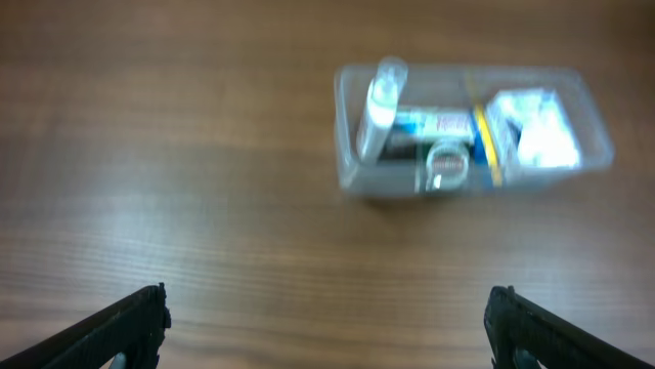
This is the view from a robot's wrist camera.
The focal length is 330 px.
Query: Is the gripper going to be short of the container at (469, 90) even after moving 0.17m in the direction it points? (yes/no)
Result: yes
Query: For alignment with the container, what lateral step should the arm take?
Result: right 0.180m
